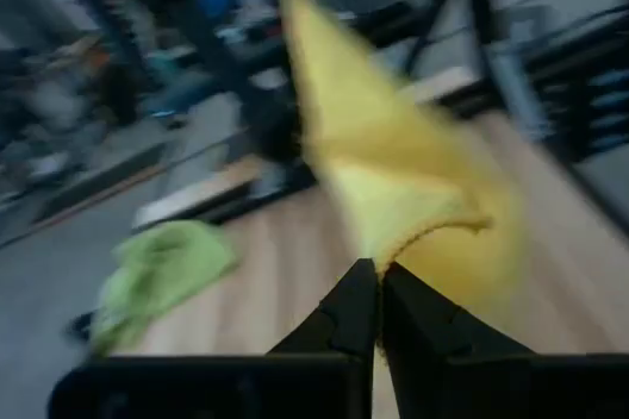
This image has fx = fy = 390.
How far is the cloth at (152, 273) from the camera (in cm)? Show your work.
True size ≈ 23.9 cm
Opposite edges: (94, 318), (214, 228)
Size in the image = √((214 − 94)² + (318 − 228)²) = 150 px
Depth = focal length × true size ÷ size in the image = 390 × 23.9 ÷ 150 = 62.1 cm
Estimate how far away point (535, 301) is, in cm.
38.7
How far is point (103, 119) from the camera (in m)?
3.85
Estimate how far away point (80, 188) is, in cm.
339.9
